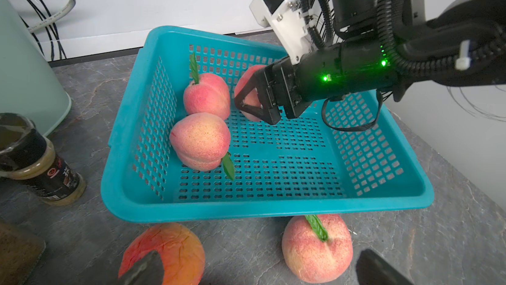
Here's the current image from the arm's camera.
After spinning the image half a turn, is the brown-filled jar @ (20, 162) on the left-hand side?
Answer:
no
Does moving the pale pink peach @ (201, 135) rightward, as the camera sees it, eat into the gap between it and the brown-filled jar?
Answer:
no
